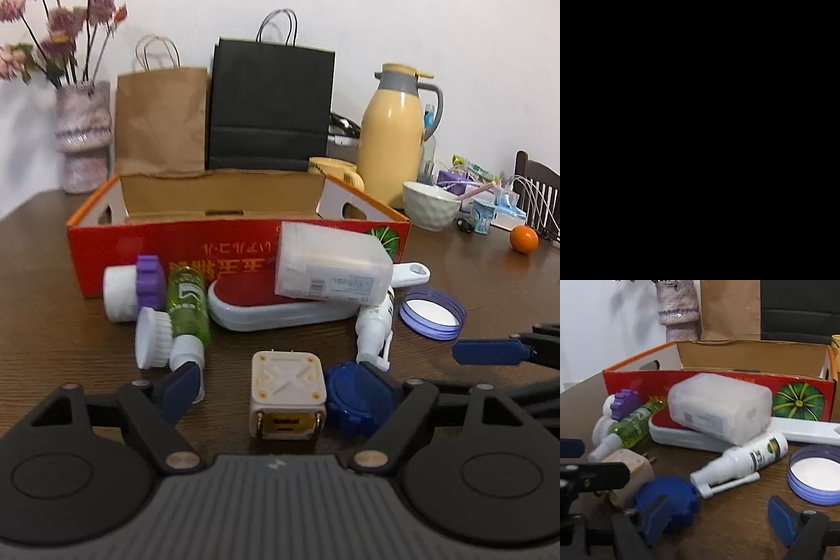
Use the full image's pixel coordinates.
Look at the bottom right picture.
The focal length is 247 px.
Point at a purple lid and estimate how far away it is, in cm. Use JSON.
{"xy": [822, 475], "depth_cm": 21.0}
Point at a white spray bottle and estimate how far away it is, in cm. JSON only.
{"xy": [745, 460], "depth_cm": 21.2}
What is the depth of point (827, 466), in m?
0.221
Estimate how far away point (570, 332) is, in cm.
102.8
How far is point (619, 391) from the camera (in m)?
0.340
